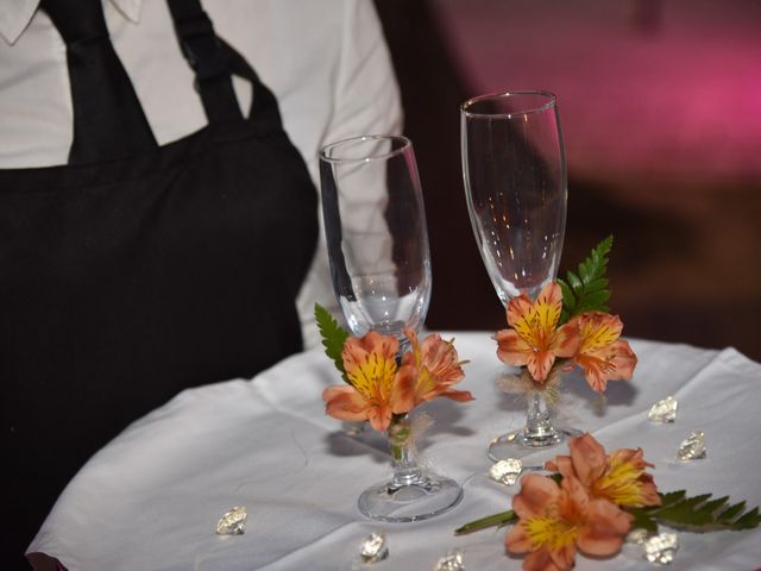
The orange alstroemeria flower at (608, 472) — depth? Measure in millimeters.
Seen from the camera, the orange alstroemeria flower at (608, 472) lies at a depth of 865 mm.
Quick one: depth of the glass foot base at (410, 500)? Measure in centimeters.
The glass foot base at (410, 500) lies at roughly 96 cm from the camera.
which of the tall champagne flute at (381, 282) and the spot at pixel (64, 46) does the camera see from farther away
Of the pair the tall champagne flute at (381, 282) and the spot at pixel (64, 46), the one farther out is the spot at pixel (64, 46).
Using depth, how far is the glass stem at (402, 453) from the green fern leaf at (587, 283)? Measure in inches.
The glass stem at (402, 453) and the green fern leaf at (587, 283) are 5 in apart.
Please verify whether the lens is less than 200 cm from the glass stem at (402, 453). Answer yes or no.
yes
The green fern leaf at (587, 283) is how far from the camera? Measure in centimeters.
The depth of the green fern leaf at (587, 283) is 96 cm.
